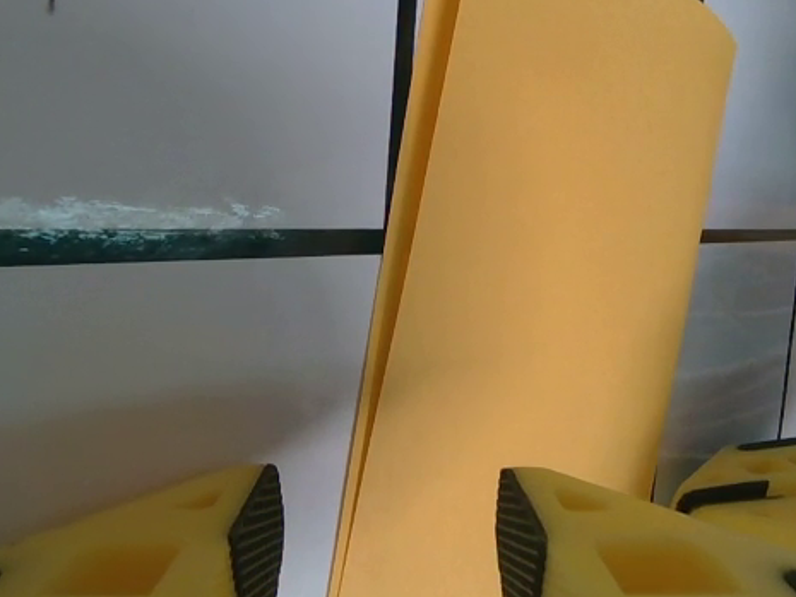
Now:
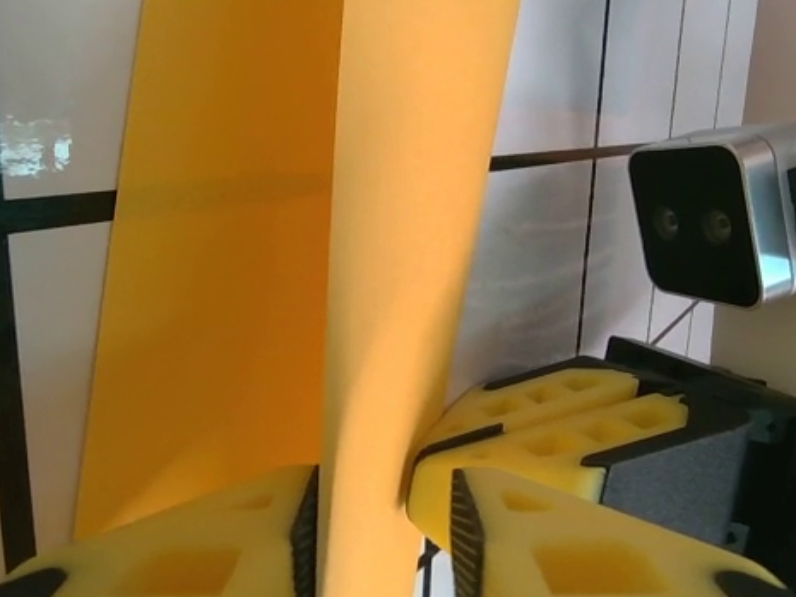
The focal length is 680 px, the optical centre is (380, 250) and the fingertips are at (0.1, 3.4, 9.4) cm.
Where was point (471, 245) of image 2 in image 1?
[683, 312]
